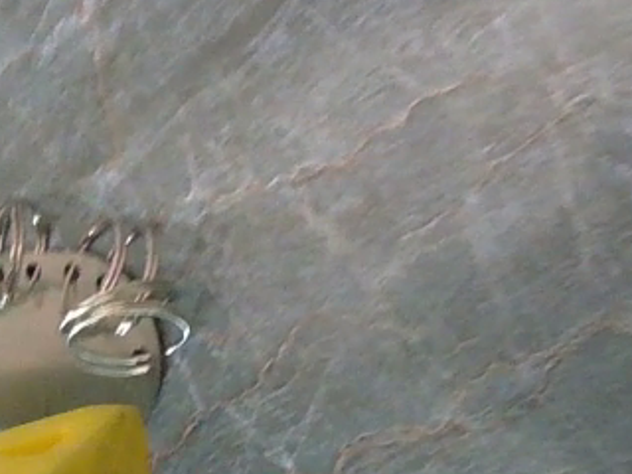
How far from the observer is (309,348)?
15.7cm

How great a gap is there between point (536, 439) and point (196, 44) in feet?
0.337

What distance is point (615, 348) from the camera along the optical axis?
0.433 ft

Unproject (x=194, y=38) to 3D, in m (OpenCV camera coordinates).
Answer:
(-0.025, -0.041, 0.162)

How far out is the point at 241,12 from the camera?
0.157 m

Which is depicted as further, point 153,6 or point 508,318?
point 153,6

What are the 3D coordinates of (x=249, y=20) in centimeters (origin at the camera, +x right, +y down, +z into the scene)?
(-1.3, -4.4, 15.6)

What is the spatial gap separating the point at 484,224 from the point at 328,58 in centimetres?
4.5

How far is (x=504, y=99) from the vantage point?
0.136m

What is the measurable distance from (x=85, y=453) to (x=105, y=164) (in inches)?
3.84

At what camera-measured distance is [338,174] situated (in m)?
0.151

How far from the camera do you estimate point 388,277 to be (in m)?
0.149

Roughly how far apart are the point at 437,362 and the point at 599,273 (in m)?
0.035

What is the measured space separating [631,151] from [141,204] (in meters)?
0.101

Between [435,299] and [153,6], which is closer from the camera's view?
[435,299]

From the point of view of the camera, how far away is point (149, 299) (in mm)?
172

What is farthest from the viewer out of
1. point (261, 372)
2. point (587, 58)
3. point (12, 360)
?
point (12, 360)

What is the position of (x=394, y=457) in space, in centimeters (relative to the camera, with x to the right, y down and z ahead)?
(1.5, 4.2, 15.2)

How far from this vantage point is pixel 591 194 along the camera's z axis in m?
0.131

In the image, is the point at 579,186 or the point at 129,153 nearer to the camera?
the point at 579,186

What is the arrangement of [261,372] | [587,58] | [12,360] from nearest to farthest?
[587,58] → [261,372] → [12,360]

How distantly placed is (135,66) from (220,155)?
0.092 ft

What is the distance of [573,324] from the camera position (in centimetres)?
13.5
